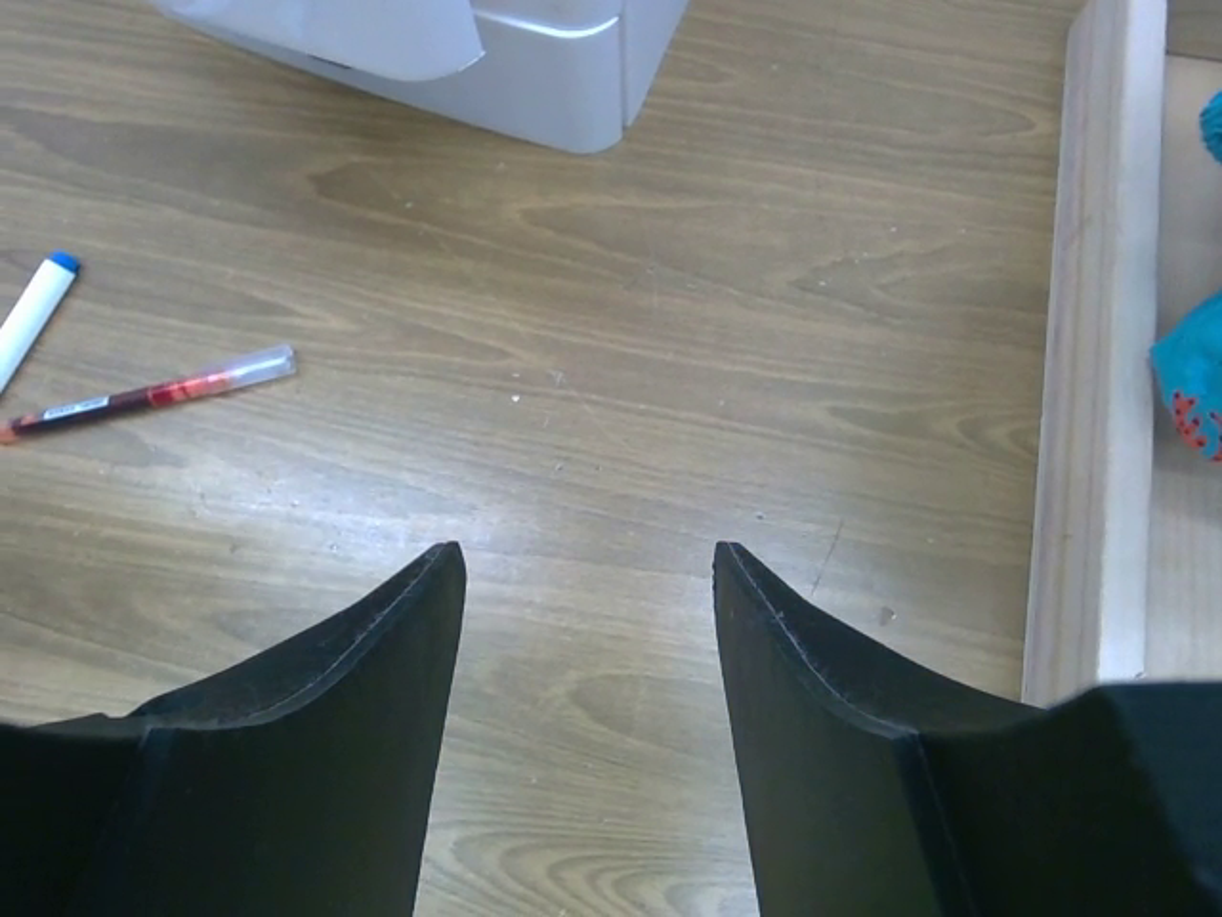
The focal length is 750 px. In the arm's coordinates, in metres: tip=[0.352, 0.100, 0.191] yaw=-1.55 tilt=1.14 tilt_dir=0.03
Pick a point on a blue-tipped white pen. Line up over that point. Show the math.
Blue-tipped white pen: pixel (52, 277)
Going straight down, the gripper lands at: (617, 617)
Gap right in the image ≈ -0.265 m
Gap up in the image ≈ 0.161 m
Image right, in the arm's axes = (cos(yaw), sin(yaw)) = (cos(-1.55), sin(-1.55)) = (0.021, -1.000)
Image up, in the arm's axes = (-sin(yaw), cos(yaw)) = (1.000, 0.021)
Move = gap right × image right + gap up × image up = -0.265 × (0.021, -1.000) + 0.161 × (1.000, 0.021) = (0.155, 0.268) m
New position = tip + move = (0.352, 0.100) + (0.155, 0.268) = (0.507, 0.368) m
Length of the move = √(0.155² + 0.268²) = 0.310 m
Lined up before moving (within 0.02 m)? 0.310 ≥ 0.02, so no
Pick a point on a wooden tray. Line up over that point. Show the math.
Wooden tray: pixel (1127, 554)
Going straight down, the gripper lands at: (617, 617)
Gap right in the image ≈ 0.186 m
Gap up in the image ≈ 0.015 m
Image right, in the arm's axes = (cos(yaw), sin(yaw)) = (cos(-1.55), sin(-1.55)) = (0.021, -1.000)
Image up, in the arm's axes = (-sin(yaw), cos(yaw)) = (1.000, 0.021)
Move = gap right × image right + gap up × image up = 0.186 × (0.021, -1.000) + 0.015 × (1.000, 0.021) = (0.019, -0.186) m
New position = tip + move = (0.352, 0.100) + (0.019, -0.186) = (0.371, -0.086) m
Length of the move = √(0.019² + (-0.186)²) = 0.187 m
Lined up before moving (within 0.02 m)? 0.187 ≥ 0.02, so no
